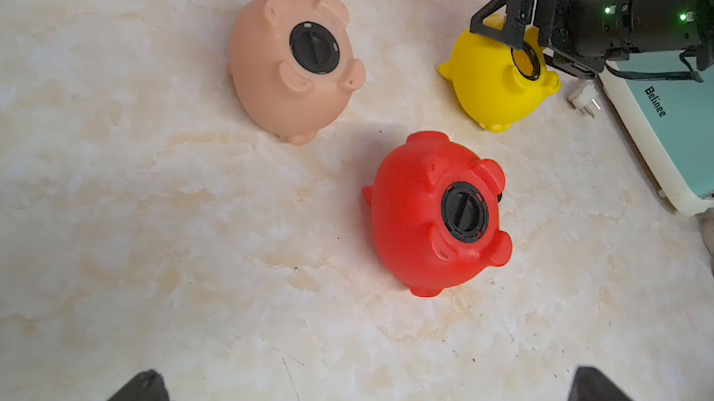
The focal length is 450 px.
Input: Does the peach-pink piggy bank at x=298, y=72 have a width larger than 20 centimeters? Yes or no?
Output: no
Input: For my depth test, please say which of the yellow piggy bank at x=489, y=72 and the peach-pink piggy bank at x=298, y=72 is the farther object.
Output: The more distant is the yellow piggy bank.
Input: the red piggy bank at x=432, y=197 how wide
[centimeters] No need to be exact.
Output: My estimate is 11 centimeters.
Input: What's the depth of the red piggy bank at x=432, y=197 in this frame (centimeters)? No need to be exact.
Output: I'd estimate 33 centimeters.
Input: Report the point-to-point distance between the red piggy bank at x=432, y=197 and the peach-pink piggy bank at x=298, y=72. [centimeters] No need to be exact.
Output: Roughly 13 centimeters.
